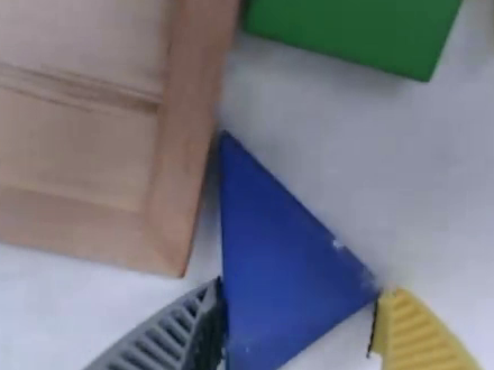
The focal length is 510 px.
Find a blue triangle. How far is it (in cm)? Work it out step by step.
Location: (293, 281)
Endpoints: (223, 266), (359, 262)
Span in the image = √((359 - 223)² + (266 - 262)²) = 136 px
True span ≈ 3.0 cm
Depth = focal length × true span / span in the image = 510 × 3.0 / 136 = 11.2 cm
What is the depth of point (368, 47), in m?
0.092
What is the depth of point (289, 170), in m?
0.108
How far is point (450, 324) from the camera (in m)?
0.124
